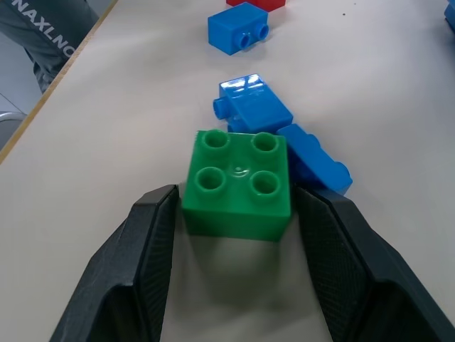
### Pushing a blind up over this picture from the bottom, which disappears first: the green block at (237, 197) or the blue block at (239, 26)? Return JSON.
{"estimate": "the green block"}

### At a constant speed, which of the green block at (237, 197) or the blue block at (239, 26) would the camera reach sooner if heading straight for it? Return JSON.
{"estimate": "the green block"}

